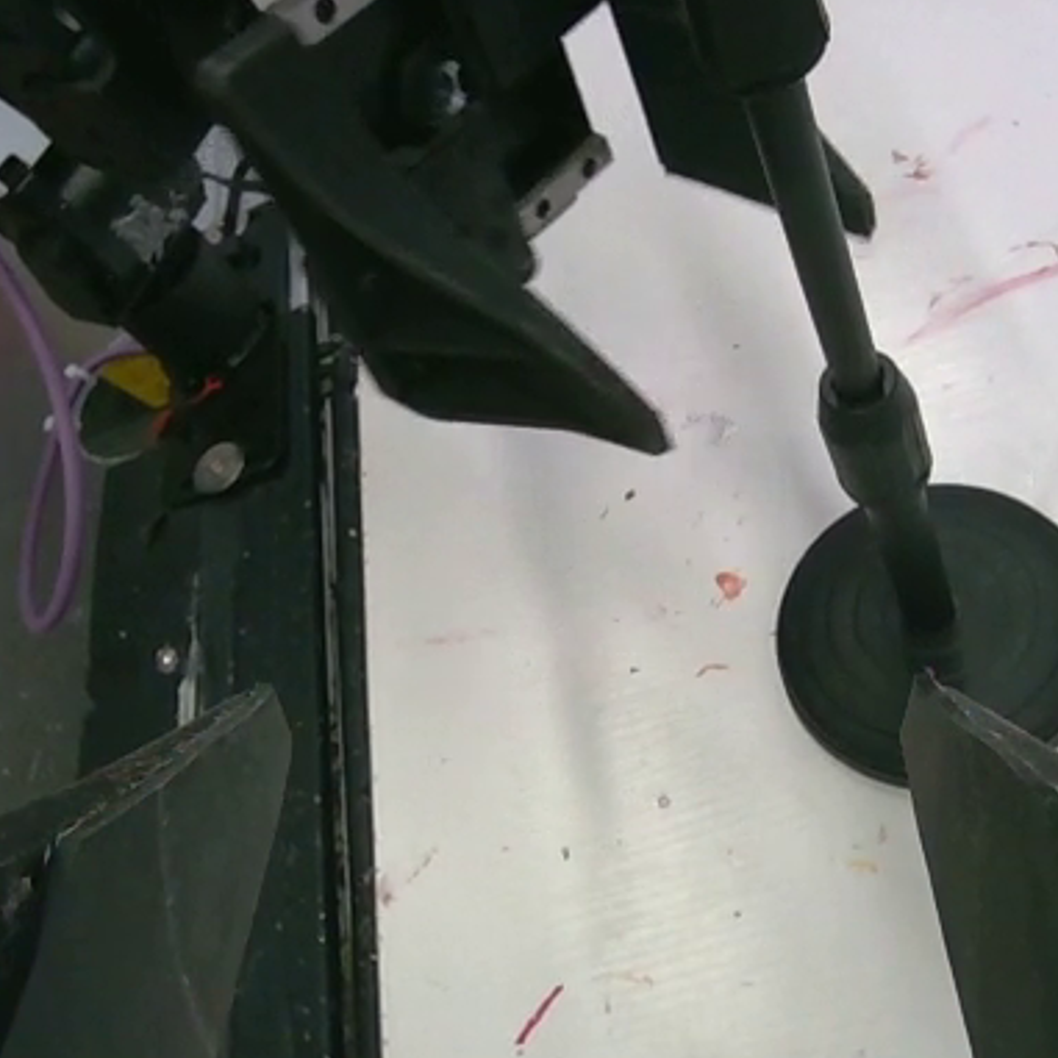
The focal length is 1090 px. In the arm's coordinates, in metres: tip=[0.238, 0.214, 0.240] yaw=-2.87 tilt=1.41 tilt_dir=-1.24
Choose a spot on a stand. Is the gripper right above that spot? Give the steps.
Stand: at (967, 592)
Where the gripper would land: (856, 984)
Error right in the picture ≈ 0.053 m
Error up in the picture ≈ 0.119 m
Picture right, in the arm's axes = (cos(yaw), sin(yaw)) = (cos(-2.87), sin(-2.87)) = (-0.963, -0.268)
Picture up, in the arm's axes = (-sin(yaw), cos(yaw)) = (0.268, -0.963)
Move = error right · picture right + error up · picture up = 0.053 · (-0.963, -0.268) + 0.119 · (0.268, -0.963) = (-0.019, -0.129) m
Goal = tip + move = (0.238, 0.214) + (-0.019, -0.129) = (0.219, 0.085) m
Length of the move = √((-0.019)² + (-0.129)²) = 0.130 m
Lined up (within 0.02 m)? 0.130 ≥ 0.02, so no
